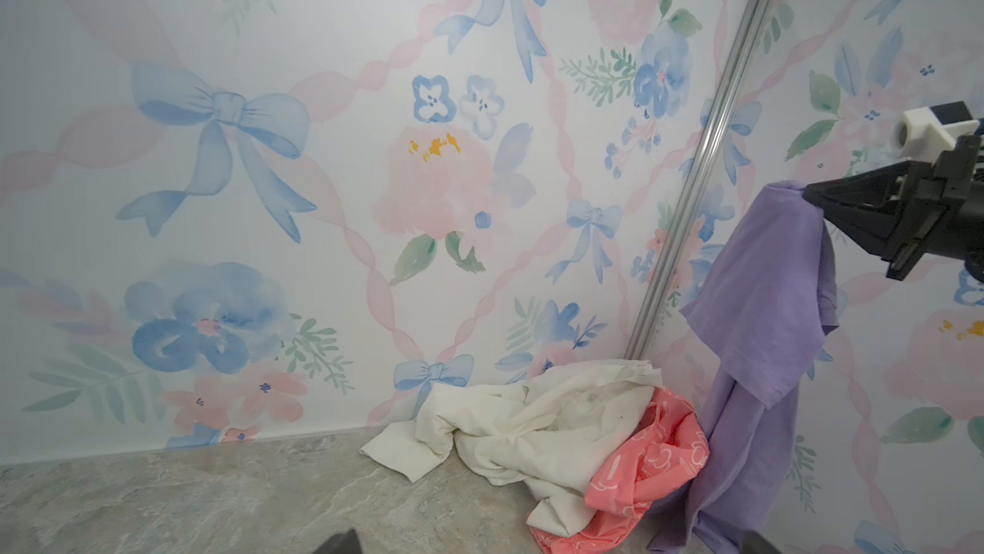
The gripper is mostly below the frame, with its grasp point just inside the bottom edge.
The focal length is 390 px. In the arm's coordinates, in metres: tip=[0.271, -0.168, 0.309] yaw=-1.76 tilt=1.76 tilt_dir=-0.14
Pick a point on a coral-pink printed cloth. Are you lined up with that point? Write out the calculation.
Coral-pink printed cloth: at (642, 478)
Going straight down, the gripper lands: below the image
Error right in the image: about 0.176 m
Error up in the image: about 0.330 m
Image right, in the arm's axes = (cos(yaw), sin(yaw)) = (cos(-1.76), sin(-1.76)) = (-0.188, -0.982)
Image up, in the arm's axes = (-sin(yaw), cos(yaw)) = (0.982, -0.188)
Move = error right * image right + error up * image up = 0.176 * (-0.188, -0.982) + 0.330 * (0.982, -0.188) = (0.291, -0.235) m
Goal = tip + move = (0.271, -0.168) + (0.291, -0.235) = (0.562, -0.403) m
Distance to move = sqrt(0.291^2 + (-0.235)^2) = 0.374 m
Lined up (within 0.02 m)? 0.374 >= 0.02, so no
